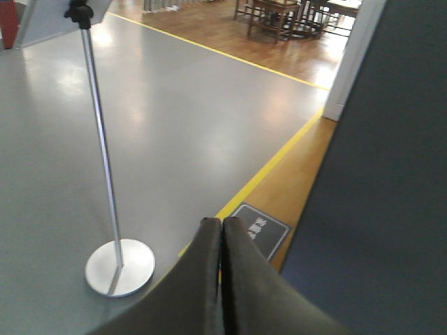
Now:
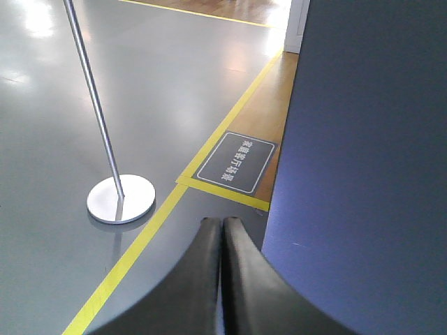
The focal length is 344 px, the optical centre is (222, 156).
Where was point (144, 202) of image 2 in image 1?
[141, 276]
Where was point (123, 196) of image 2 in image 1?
[122, 265]
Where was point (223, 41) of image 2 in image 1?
[263, 95]
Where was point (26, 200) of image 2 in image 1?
[31, 250]
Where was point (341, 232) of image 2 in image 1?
out of view
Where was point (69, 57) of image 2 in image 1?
[111, 92]
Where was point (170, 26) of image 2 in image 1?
[215, 71]
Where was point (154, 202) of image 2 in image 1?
[151, 276]
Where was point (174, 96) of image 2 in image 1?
[200, 152]
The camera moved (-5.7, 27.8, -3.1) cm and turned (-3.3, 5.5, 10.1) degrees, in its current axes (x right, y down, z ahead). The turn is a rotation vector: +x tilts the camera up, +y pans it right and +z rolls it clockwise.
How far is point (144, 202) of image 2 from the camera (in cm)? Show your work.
Match in image 1: (141, 276)
Lens distortion: small
Without the rotation = (141, 276) rotated by (3.3, -5.5, -10.1) degrees = (128, 272)
Disparity in y = 272 - 202 = 70 px
Pixels from centre = 272 - 156 = 116 px
Depth = (focal length * move down - pixels from centre * move ahead) / disparity = (344 * 27.8 - 116 * (-3.1)) / 70 = (9563.2 - (-359.6)) / 70 = 9922.8 / 70 = 141.8 cm
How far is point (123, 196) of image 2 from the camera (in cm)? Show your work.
Match in image 1: (122, 265)
Lens distortion: small
Without the rotation = (122, 265) rotated by (3.3, -5.5, -10.1) degrees = (107, 265)
Disparity in y = 265 - 196 = 69 px
Pixels from centre = 265 - 156 = 109 px
Depth = (focal length * move down - pixels from centre * move ahead) / disparity = (344 * 27.8 - 109 * (-3.1)) / 69 = (9563.2 - (-337.9)) / 69 = 9901.1 / 69 = 143.5 cm
